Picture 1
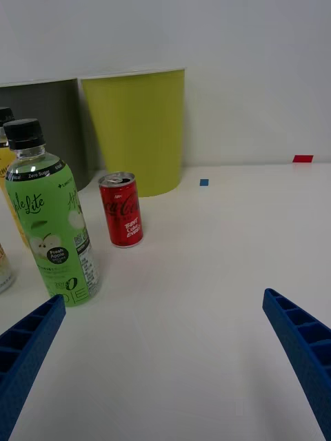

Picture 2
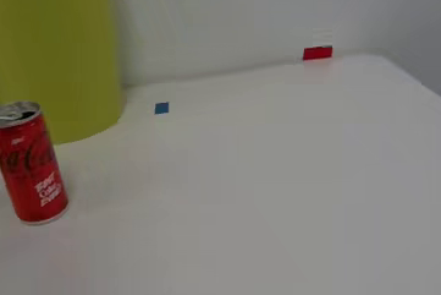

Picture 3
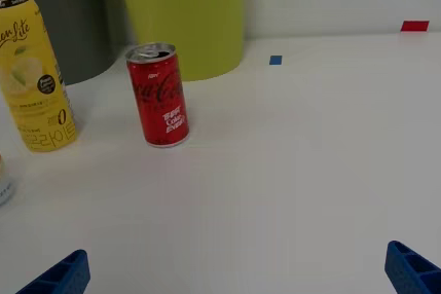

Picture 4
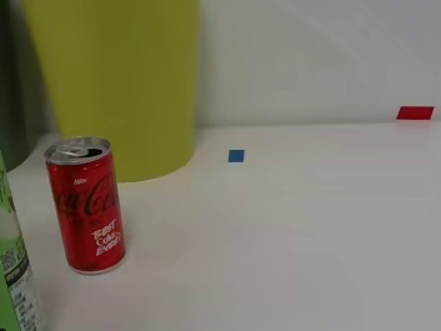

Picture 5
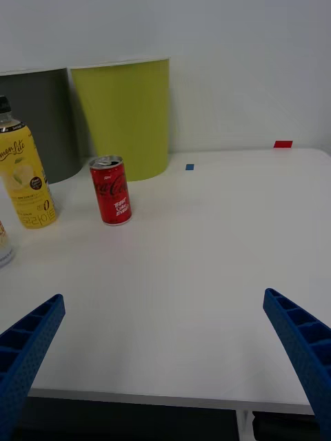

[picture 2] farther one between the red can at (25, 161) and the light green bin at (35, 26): light green bin
